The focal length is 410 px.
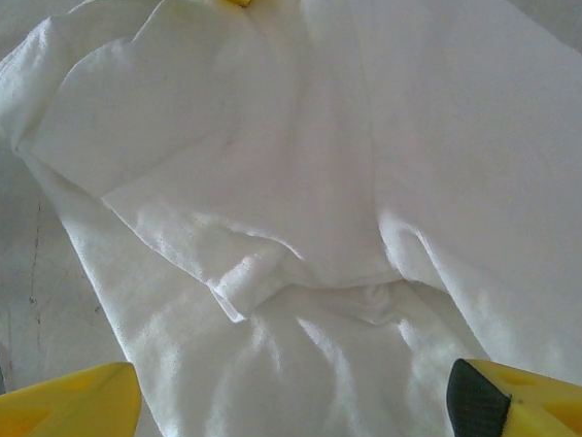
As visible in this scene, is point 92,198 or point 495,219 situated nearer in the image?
point 495,219

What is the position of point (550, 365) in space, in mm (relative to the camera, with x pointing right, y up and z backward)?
(96, -54, -147)

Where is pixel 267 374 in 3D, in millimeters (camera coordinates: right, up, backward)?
(-10, -64, -163)

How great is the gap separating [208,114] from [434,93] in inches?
4.42

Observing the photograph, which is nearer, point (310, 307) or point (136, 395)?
point (136, 395)

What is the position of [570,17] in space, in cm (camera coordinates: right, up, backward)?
(13.2, 9.5, -19.3)

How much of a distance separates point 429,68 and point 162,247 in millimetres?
154

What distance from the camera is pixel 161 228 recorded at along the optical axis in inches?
7.62

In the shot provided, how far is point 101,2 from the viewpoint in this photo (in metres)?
0.233

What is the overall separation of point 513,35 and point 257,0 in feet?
0.443

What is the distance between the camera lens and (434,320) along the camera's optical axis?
15.8 centimetres

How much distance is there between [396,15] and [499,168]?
0.098 metres

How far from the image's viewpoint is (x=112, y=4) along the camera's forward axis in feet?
0.766

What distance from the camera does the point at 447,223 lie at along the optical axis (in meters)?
0.171

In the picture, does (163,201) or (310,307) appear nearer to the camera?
(310,307)

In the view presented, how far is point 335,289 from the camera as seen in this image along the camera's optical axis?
0.558 feet

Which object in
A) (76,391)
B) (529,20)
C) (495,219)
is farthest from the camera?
(529,20)

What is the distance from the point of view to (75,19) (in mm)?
225

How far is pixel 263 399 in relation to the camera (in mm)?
160

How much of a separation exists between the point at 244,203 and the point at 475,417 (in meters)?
0.134

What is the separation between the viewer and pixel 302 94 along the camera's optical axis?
205mm

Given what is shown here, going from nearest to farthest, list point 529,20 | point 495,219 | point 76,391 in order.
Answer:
1. point 76,391
2. point 495,219
3. point 529,20

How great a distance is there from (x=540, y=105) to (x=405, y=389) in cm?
13.7
